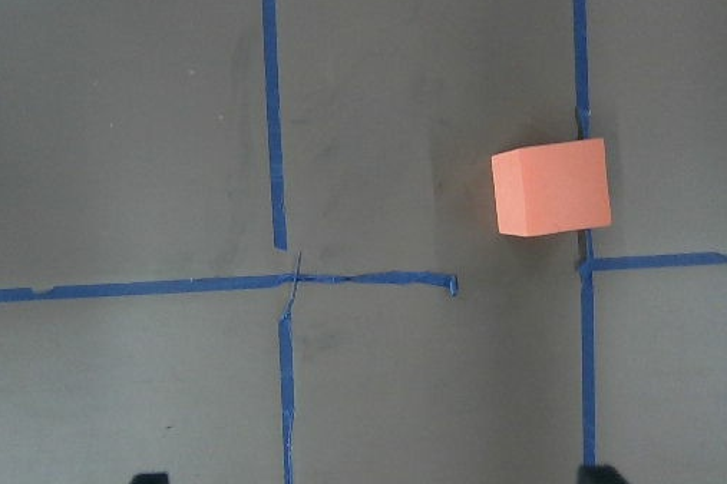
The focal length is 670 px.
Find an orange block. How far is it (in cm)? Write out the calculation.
Location: (551, 186)
Opposite edges: (496, 195), (606, 181)
Span in pixels = sqrt((606 - 496)^2 + (195 - 181)^2) = 111 px
True span: about 7.7 cm
Depth = focal length * true span / span in pixels = 670 * 7.7 / 111 = 46.5 cm
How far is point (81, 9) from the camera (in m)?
0.489
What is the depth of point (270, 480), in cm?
51.8
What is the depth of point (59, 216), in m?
0.499
